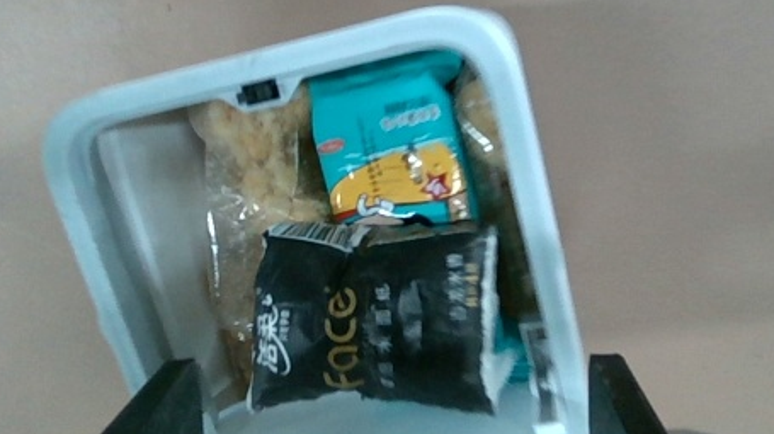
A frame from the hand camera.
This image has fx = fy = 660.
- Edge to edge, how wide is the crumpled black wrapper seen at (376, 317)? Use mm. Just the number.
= 52
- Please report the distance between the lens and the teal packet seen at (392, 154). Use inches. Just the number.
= 8.3
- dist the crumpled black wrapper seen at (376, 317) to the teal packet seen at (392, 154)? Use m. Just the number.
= 0.050
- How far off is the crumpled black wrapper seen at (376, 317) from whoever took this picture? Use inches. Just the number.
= 7.6
